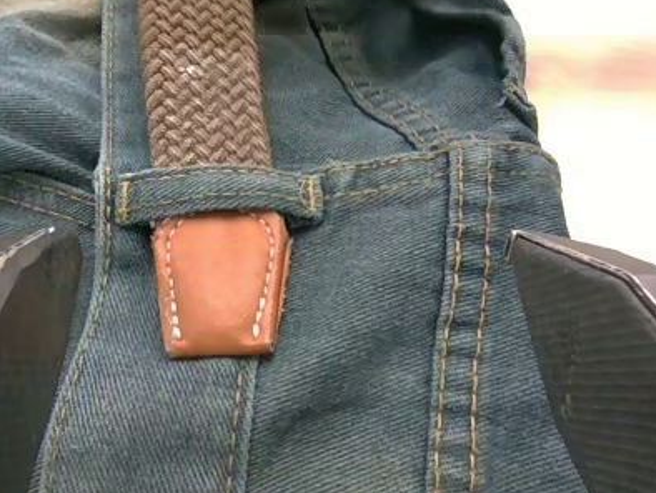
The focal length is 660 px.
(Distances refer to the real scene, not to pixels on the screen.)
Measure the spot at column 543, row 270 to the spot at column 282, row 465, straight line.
5.2cm
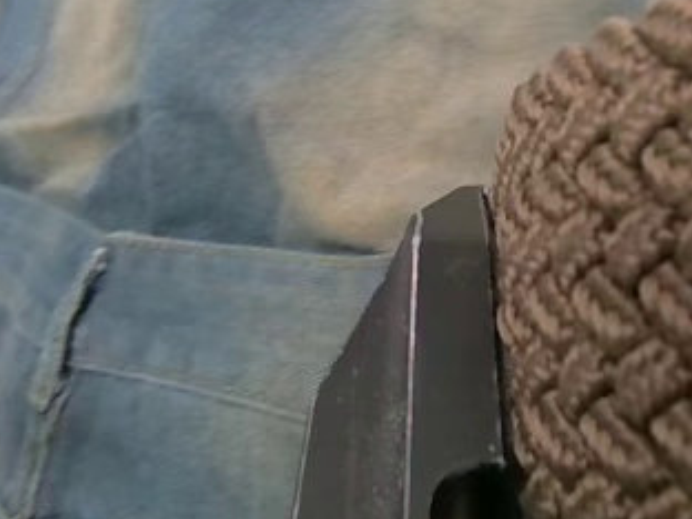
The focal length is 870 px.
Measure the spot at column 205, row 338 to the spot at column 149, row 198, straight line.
6.6cm
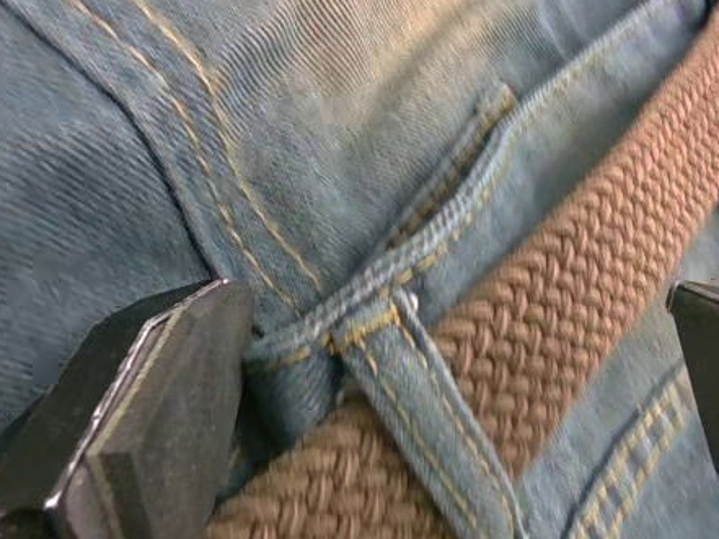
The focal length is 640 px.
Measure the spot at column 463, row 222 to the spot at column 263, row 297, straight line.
3.7cm
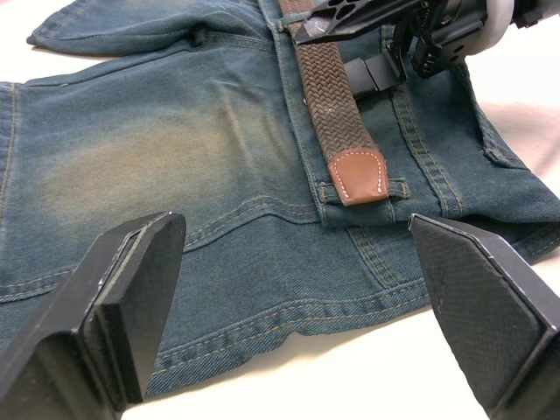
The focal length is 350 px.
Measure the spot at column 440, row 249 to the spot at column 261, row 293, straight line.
11.5cm
